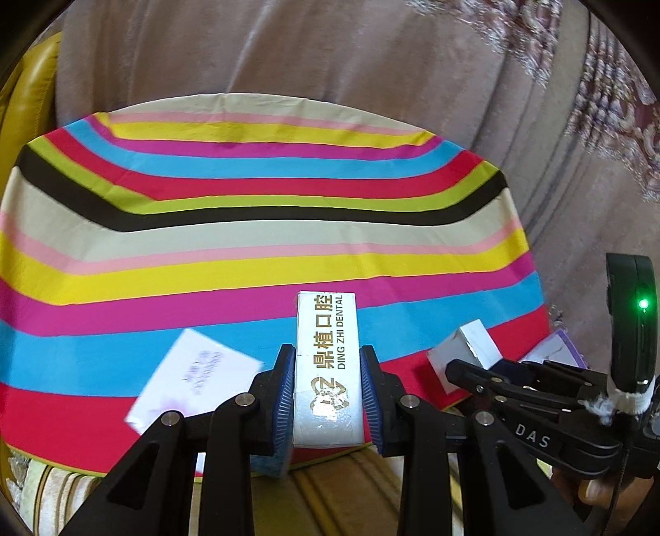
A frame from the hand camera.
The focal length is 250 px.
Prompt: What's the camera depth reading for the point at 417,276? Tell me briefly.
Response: Roughly 334mm from the viewpoint.

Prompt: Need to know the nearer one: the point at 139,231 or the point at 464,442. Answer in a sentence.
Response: It looks like the point at 464,442 is nearer.

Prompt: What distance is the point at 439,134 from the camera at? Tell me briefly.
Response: Estimated at 566mm.

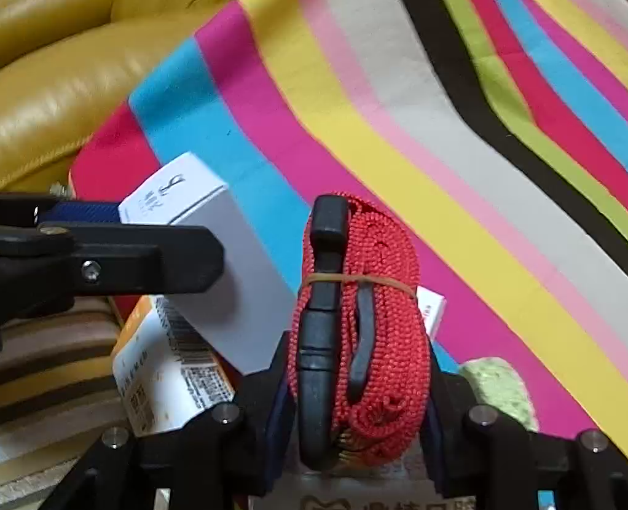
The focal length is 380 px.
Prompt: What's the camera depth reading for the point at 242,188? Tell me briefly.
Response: Roughly 248mm from the viewpoint.

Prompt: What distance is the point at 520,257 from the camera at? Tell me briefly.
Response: Estimated at 234mm.

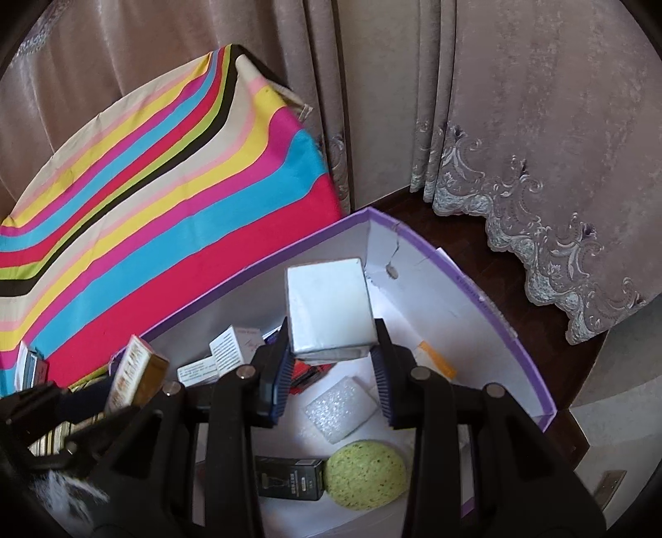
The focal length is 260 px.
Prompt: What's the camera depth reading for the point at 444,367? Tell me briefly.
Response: Roughly 233mm from the viewpoint.

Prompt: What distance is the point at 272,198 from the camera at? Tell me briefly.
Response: Estimated at 276mm.

